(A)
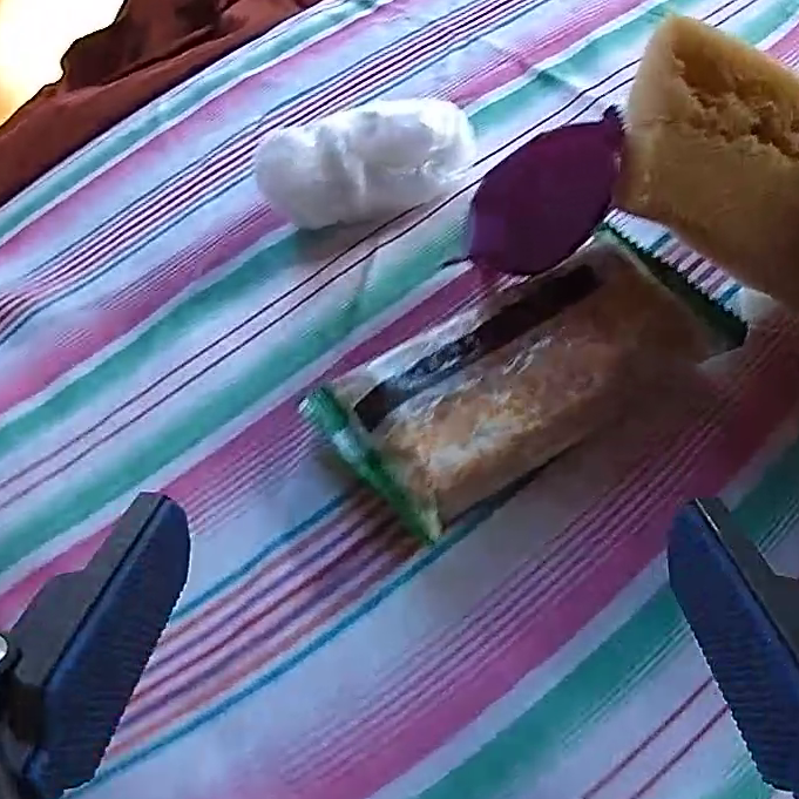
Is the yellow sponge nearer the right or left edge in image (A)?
right
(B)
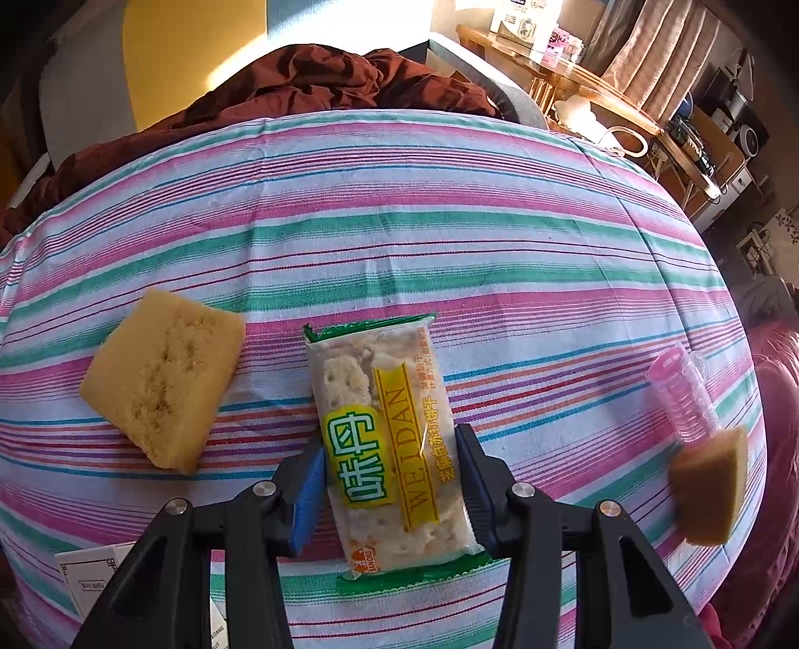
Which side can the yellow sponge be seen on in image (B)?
left
